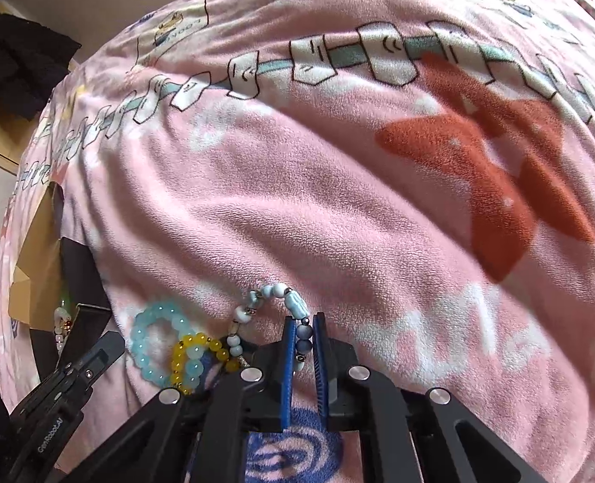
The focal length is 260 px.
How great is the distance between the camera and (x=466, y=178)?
0.124 metres

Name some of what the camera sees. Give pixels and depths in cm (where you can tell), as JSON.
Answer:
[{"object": "grey bracelet", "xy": [273, 293]}, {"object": "box", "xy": [80, 274], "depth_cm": 18.0}, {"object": "aqua bracelet", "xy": [148, 329]}, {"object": "yellow bracelet", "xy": [195, 346]}, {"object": "pink blanket", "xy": [341, 231], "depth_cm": 13.8}]

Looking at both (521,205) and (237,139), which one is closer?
(521,205)

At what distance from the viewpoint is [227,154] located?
0.173 meters

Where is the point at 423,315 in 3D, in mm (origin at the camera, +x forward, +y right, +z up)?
(117, 63, -36)

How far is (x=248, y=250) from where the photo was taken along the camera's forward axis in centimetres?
14.5

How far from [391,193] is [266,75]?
0.472 feet

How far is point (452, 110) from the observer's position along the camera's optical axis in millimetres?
136

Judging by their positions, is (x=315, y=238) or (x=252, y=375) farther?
(x=315, y=238)

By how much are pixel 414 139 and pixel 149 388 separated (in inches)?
9.85

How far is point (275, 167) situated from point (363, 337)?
112 millimetres

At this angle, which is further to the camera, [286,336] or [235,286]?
[235,286]

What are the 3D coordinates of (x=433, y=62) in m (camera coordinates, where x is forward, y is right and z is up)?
(0.143, 0.099, 0.135)

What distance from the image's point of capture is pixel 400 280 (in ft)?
0.403

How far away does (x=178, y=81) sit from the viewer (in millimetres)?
229

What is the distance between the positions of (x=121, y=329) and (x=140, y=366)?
36 mm

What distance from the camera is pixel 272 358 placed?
0.087m

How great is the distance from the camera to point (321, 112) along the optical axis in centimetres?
16.2
